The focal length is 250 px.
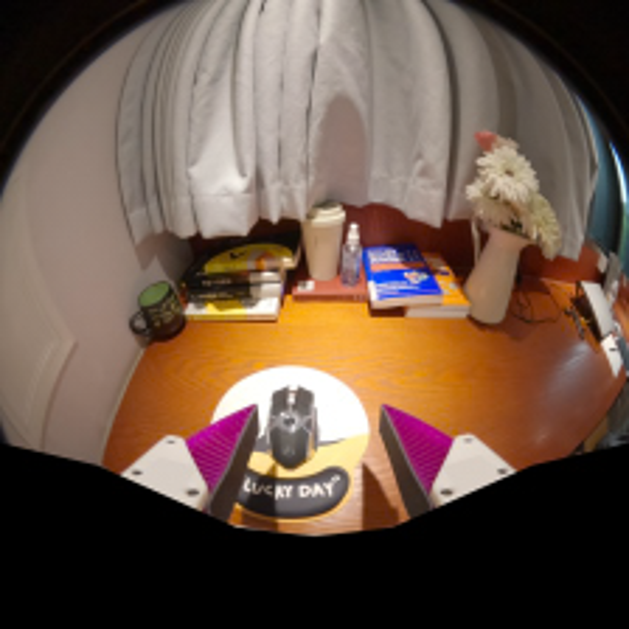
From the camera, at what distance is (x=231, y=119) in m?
0.269

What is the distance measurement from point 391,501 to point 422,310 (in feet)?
1.184

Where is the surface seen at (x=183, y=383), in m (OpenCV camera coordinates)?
(-0.236, 0.125, 0.384)

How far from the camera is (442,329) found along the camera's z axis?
0.450 meters

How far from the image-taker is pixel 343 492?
24.1 centimetres

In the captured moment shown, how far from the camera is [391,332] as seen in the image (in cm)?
45.5

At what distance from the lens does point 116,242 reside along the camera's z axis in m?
0.341

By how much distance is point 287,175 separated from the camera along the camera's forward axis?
0.349 meters

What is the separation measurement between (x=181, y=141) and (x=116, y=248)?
239 millimetres

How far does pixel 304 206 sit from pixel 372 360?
0.941 ft

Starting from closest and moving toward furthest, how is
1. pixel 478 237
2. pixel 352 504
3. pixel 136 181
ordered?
pixel 352 504 < pixel 136 181 < pixel 478 237

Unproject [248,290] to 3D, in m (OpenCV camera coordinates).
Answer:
(-0.137, -0.048, 0.494)

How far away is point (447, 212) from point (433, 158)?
0.494ft

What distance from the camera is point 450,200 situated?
0.415m

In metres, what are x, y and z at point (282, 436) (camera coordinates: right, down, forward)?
(-0.041, 0.153, 0.278)

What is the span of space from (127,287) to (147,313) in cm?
7.3

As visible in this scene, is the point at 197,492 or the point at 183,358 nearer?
the point at 197,492

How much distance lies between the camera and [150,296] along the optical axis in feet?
1.387

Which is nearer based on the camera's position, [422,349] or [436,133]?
[436,133]

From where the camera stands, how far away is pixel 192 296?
50.7cm

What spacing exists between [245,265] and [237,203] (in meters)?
0.180

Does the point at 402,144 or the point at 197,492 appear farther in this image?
the point at 402,144

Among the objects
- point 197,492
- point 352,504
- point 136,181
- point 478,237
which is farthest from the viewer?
point 478,237
